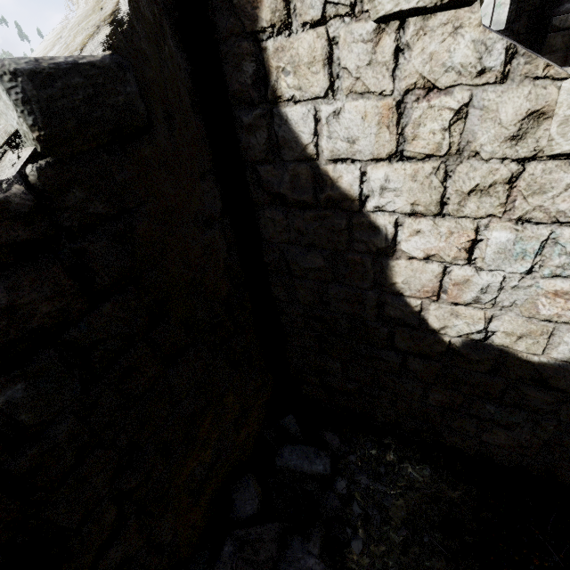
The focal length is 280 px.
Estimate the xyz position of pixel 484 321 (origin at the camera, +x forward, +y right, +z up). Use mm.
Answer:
(2928, 2045, -380)

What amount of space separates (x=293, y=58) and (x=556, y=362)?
374 cm

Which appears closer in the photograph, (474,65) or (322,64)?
(474,65)

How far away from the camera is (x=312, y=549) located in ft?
11.9

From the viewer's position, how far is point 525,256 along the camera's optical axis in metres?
2.40

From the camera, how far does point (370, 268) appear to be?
3104 mm

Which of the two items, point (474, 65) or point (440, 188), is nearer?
point (474, 65)

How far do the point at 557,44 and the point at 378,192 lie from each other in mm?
9658

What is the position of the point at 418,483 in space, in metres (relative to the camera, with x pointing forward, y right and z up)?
(4.34, 2.03, -3.02)

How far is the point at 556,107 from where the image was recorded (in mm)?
1809

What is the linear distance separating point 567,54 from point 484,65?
959 cm

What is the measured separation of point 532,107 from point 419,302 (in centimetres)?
185

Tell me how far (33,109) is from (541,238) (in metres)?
3.49

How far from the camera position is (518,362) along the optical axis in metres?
3.04

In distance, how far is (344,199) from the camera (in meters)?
2.76

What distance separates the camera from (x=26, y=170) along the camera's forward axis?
1551mm

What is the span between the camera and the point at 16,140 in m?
1.55

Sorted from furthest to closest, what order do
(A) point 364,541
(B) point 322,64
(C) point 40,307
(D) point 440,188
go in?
(A) point 364,541, (D) point 440,188, (B) point 322,64, (C) point 40,307

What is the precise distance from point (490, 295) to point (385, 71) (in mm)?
2163

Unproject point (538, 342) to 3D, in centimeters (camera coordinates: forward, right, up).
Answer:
(282, 250, -57)

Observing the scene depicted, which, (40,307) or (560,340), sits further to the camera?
(560,340)

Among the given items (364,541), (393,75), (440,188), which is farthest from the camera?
(364,541)

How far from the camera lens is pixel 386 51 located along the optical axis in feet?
6.50
